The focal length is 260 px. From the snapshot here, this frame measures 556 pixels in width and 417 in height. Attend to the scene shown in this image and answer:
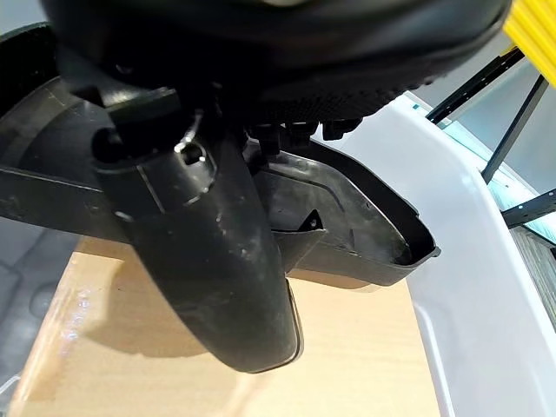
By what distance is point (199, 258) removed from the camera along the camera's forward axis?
6.2 centimetres

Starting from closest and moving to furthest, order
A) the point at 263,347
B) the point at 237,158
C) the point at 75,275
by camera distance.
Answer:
the point at 237,158 < the point at 263,347 < the point at 75,275

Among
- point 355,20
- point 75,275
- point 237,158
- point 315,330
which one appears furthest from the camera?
point 315,330

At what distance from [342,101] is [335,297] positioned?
196mm

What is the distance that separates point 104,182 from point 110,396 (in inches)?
5.00

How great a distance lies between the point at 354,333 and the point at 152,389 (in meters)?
0.154

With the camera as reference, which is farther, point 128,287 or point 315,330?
point 315,330

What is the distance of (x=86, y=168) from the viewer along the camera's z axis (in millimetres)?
150

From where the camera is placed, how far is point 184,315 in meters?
0.074

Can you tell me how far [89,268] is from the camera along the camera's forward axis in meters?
0.148

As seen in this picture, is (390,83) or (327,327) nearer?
(390,83)

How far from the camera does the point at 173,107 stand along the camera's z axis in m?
0.052

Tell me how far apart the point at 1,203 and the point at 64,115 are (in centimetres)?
8.2

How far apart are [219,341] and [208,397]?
90mm

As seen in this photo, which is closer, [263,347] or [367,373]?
[263,347]

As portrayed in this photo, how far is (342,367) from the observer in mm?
197

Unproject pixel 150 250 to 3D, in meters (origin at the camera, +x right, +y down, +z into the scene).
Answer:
(-0.029, 0.008, 0.060)

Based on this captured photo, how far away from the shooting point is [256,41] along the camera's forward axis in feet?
0.143

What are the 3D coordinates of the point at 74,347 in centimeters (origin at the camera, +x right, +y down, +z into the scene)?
(-10.0, 6.5, 12.8)

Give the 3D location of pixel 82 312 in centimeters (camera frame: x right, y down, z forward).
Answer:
(-10.2, 5.0, 13.6)

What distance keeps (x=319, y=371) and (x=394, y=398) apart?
6.9cm

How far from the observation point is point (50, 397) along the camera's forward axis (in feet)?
0.376

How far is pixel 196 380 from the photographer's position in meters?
0.146
